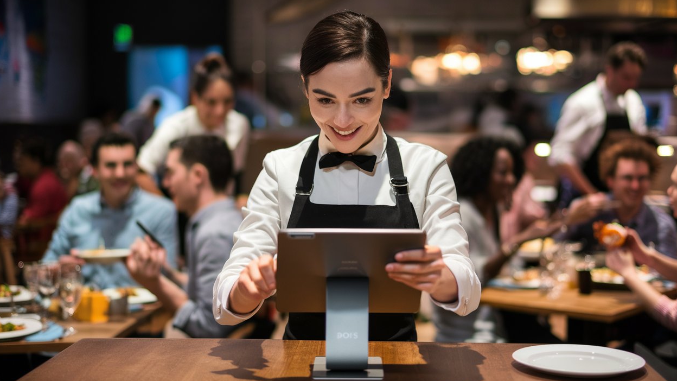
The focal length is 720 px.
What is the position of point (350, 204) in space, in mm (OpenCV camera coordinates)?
(29, 35, 1801)

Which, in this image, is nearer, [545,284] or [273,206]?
[273,206]

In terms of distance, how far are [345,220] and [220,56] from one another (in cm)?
328

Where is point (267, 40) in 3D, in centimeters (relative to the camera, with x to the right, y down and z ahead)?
(-107, -226, 1085)

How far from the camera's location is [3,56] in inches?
255

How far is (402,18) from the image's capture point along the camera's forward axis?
10748mm

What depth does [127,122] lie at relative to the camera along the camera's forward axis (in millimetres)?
8776

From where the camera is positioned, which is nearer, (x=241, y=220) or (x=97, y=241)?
(x=241, y=220)

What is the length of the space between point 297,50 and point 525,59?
3.34 metres

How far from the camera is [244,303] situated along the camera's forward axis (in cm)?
157

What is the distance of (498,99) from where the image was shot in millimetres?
9431

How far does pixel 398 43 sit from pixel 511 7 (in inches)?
68.9

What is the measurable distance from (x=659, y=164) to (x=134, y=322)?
2825 mm

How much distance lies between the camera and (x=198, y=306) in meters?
2.76

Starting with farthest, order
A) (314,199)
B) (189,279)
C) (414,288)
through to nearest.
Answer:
(189,279), (314,199), (414,288)

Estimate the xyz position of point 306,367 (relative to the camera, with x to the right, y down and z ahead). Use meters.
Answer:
(-0.07, 0.37, 1.51)

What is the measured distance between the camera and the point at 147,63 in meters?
11.0

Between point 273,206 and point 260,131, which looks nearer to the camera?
point 273,206

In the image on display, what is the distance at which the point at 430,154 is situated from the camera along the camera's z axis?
1.82 m

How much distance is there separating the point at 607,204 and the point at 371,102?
2.45m

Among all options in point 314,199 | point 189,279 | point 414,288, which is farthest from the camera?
point 189,279

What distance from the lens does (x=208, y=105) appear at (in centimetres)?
458

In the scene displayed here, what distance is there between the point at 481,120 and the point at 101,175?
617cm
